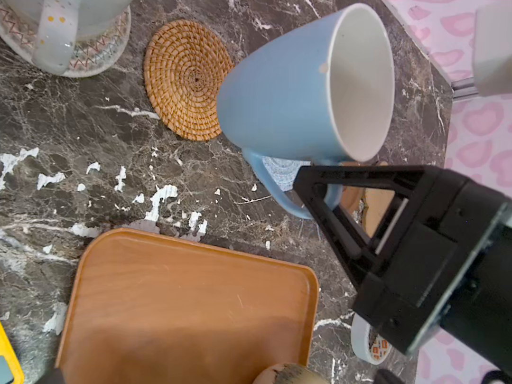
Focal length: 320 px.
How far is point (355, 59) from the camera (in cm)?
21.8
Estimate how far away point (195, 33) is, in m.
0.31
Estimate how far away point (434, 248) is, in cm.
11.6
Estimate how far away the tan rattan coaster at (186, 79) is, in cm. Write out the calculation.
Actual size: about 10.7 cm
Opposite edges: (175, 133), (197, 22)
Apparent size = sqrt((197 - 175)^2 + (133 - 22)^2) = 113 px
Depth = focal length * actual size / apparent size = 320 * 10.7 / 113 = 30.3 cm
